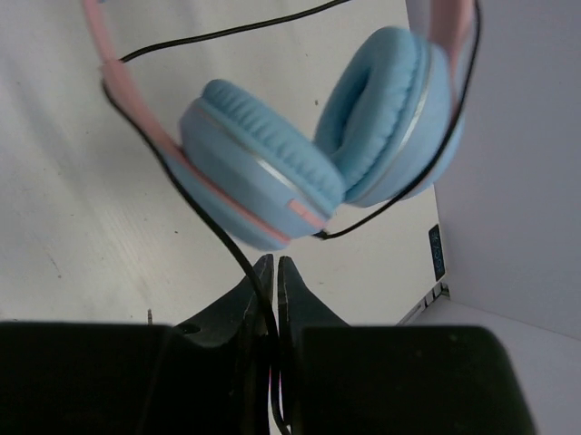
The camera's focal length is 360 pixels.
(1) I want to know how far the spot at (296,184) is from the camera.
(a) 0.298 m
(b) 0.600 m
(c) 0.148 m
(d) 0.074 m
Solution: c
(2) Depth to the spot at (507,189), please.
(a) 0.248 m
(b) 0.535 m
(c) 0.115 m
(d) 1.154 m
Solution: b
(3) I need to know which is nearer the camera, the spot at (487,58) or the spot at (207,314).
(a) the spot at (487,58)
(b) the spot at (207,314)
Solution: b
(4) between the spot at (451,207) and the spot at (224,149) which is further from camera
(a) the spot at (451,207)
(b) the spot at (224,149)
Solution: a
(5) What is the depth value of the spot at (374,25)?
(a) 0.119 m
(b) 0.059 m
(c) 0.481 m
(d) 0.240 m
Solution: c
(6) need distance the spot at (224,149) to the spot at (296,184)
(a) 0.069 m
(b) 0.146 m
(c) 0.032 m
(d) 0.015 m
Solution: c
(7) Tell me how far it is between the spot at (207,314) and the spot at (507,189).
(a) 1.124 m
(b) 2.197 m
(c) 0.575 m
Solution: c
